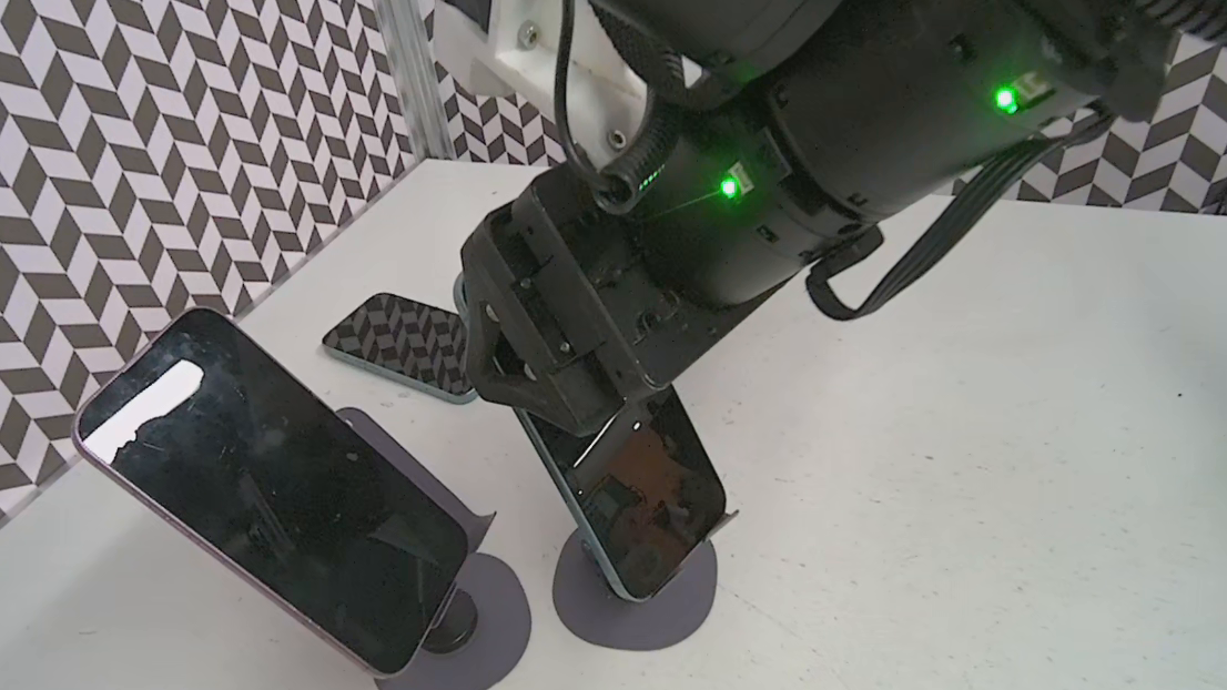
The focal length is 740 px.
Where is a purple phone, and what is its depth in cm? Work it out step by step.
Position in the image: (208, 430)
Edge pixels: (129, 367), (443, 608)
Size in pixels = √((443 - 129)² + (608 - 367)²) = 396 px
True size ≈ 15.1 cm
Distance = focal length × true size / size in pixels = 740 × 15.1 / 396 = 28.2 cm
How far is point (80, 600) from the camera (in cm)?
43.2
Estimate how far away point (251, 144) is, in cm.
63.8
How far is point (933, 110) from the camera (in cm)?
14.2
